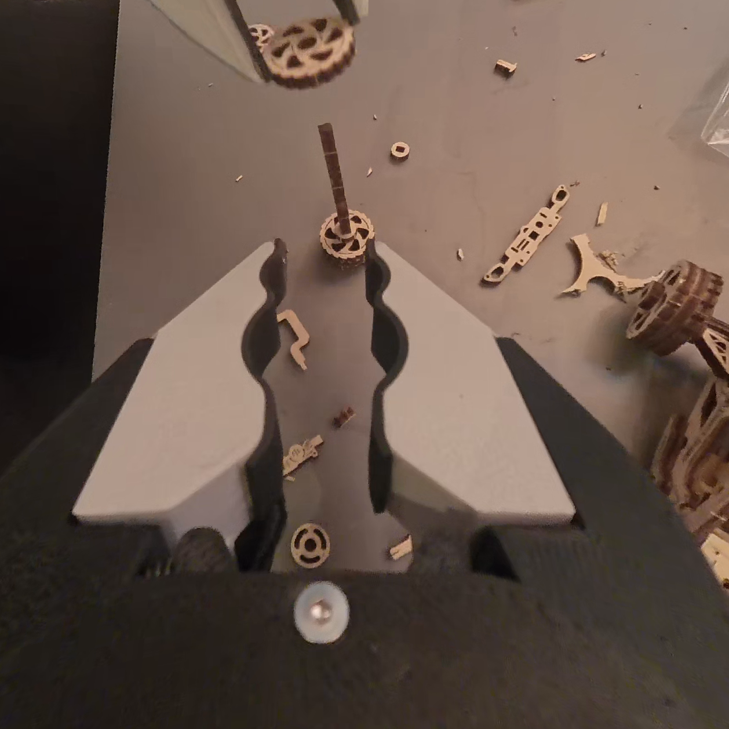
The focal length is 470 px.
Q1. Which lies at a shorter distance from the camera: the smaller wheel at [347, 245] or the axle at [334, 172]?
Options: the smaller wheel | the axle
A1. the axle

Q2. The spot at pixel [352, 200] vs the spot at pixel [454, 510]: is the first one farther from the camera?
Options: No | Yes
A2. Yes

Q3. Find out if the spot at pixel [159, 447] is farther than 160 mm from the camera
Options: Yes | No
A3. No

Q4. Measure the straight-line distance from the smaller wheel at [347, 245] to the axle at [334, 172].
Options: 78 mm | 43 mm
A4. 43 mm

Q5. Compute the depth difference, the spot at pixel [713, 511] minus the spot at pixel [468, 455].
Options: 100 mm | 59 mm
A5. 59 mm

